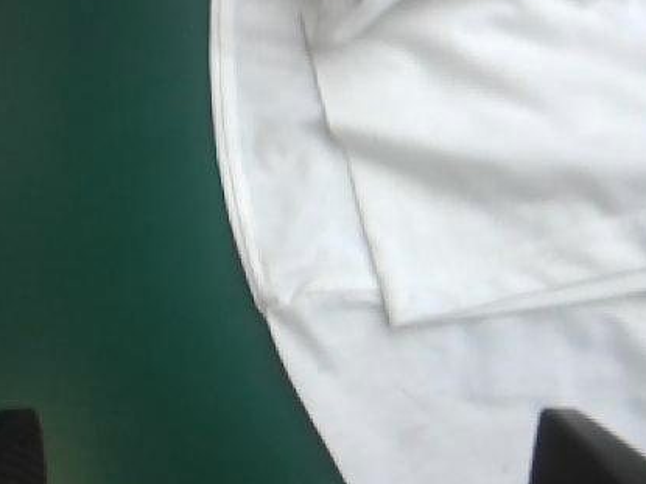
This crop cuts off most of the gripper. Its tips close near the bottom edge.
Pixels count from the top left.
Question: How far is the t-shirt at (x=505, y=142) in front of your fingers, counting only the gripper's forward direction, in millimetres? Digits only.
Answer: 219

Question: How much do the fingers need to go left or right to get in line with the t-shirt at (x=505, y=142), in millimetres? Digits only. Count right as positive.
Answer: 92

